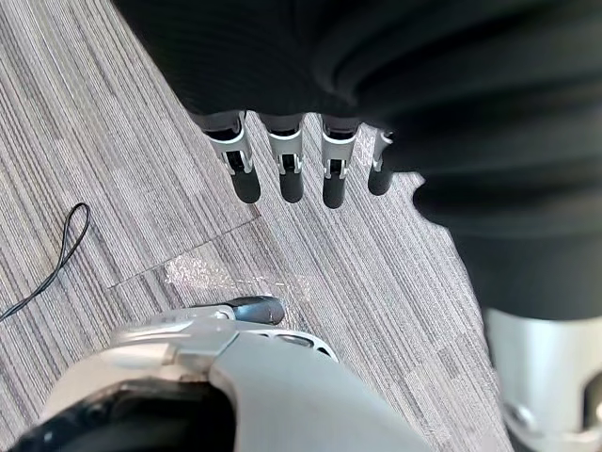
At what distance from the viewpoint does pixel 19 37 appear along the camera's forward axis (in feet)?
1.632

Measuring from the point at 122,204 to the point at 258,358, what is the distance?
50.1cm

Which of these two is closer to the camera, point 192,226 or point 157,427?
point 157,427

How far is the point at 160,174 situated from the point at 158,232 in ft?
0.343

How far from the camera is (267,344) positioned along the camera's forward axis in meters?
0.134

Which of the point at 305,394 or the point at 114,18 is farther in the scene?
the point at 114,18

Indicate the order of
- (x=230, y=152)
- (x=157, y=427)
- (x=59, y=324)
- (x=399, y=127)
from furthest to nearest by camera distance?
(x=59, y=324) > (x=230, y=152) > (x=157, y=427) > (x=399, y=127)

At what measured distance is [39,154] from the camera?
48.5 cm

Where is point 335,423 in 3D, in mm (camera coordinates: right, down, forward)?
(8, 60, 91)

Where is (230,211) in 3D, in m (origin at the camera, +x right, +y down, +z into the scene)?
(-0.147, -0.044, 0.533)

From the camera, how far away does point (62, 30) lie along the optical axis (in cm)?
51.1

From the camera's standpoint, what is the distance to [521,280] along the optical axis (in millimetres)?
56

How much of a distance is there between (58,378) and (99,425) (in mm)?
527

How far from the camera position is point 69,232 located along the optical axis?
48.3cm

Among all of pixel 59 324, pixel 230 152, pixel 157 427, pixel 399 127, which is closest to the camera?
pixel 399 127

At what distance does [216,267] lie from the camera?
0.522 m

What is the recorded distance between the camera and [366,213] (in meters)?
0.576

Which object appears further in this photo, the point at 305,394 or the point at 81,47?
the point at 81,47

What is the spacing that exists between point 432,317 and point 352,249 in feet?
0.713

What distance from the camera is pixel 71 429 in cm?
9.3

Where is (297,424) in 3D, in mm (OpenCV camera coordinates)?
(-3, 58, 87)

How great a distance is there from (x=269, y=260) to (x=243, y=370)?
17.02 inches
